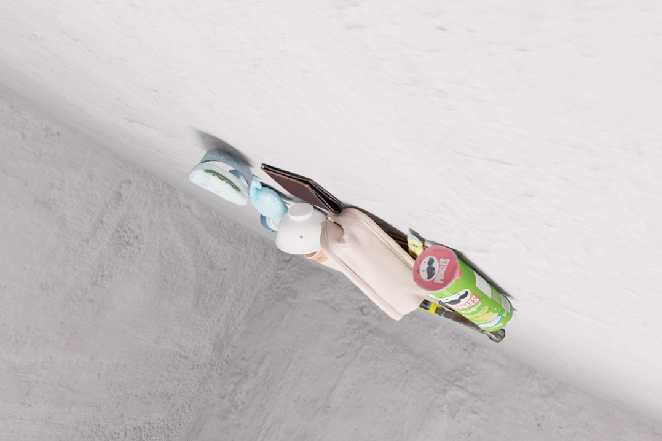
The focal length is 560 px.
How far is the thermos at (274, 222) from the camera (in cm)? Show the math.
Edges: (260, 215), (283, 215)
True span across the line of sight ≈ 5.6 cm
Apparent span = 283 − 260 = 23 px
Distance from the camera = focal length × true span ÷ apparent span = 560 × 5.6 ÷ 23 = 136.3 cm
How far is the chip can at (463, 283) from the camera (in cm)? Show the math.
Edges: (418, 255), (508, 322)
True span across the line of sight ≈ 17.6 cm
Apparent span = √((508 − 418)² + (322 − 255)²) = 112 px
Distance from the camera = focal length × true span ÷ apparent span = 560 × 17.6 ÷ 112 = 88.0 cm
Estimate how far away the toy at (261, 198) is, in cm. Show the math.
Edges: (232, 170), (279, 220)
True span across the line of sight ≈ 14.0 cm
Apparent span = √((279 − 232)² + (220 − 170)²) = 69 px
Distance from the camera = focal length × true span ÷ apparent span = 560 × 14.0 ÷ 69 = 113.6 cm
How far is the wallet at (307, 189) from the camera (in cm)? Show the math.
Edges: (261, 167), (343, 208)
True span across the line of sight ≈ 14.7 cm
Apparent span = √((343 − 261)² + (208 − 167)²) = 92 px
Distance from the camera = focal length × true span ÷ apparent span = 560 × 14.7 ÷ 92 = 89.5 cm
